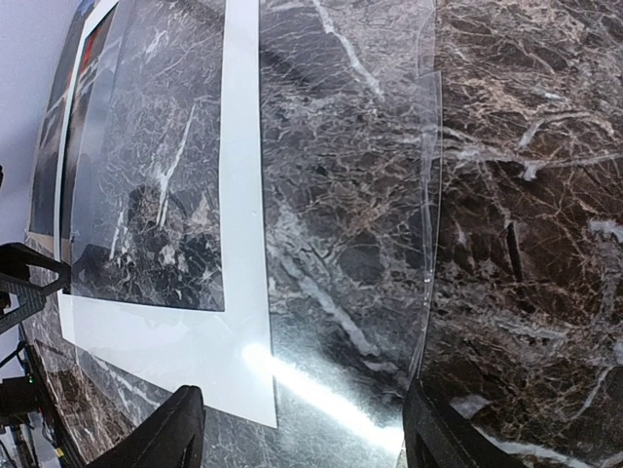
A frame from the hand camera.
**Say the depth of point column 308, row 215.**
0.12 m

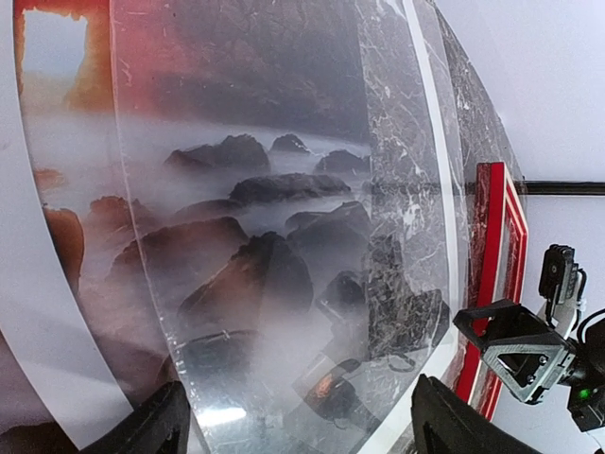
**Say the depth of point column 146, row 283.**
0.09 m

